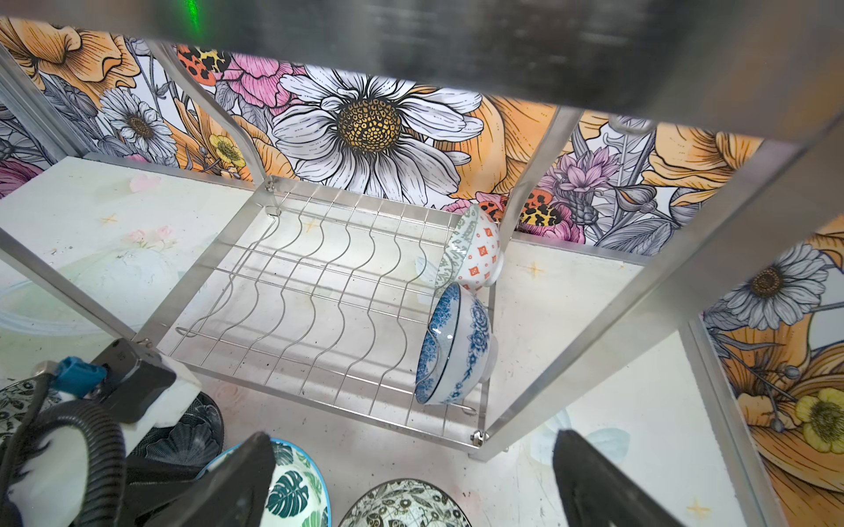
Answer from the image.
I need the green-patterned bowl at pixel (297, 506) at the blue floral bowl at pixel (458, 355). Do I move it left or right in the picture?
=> Right.
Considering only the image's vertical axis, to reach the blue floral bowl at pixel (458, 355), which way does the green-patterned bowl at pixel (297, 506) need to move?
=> Up.
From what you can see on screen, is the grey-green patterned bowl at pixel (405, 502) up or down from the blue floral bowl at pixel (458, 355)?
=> Down.
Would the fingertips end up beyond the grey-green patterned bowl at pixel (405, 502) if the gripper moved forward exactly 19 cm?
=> Yes.
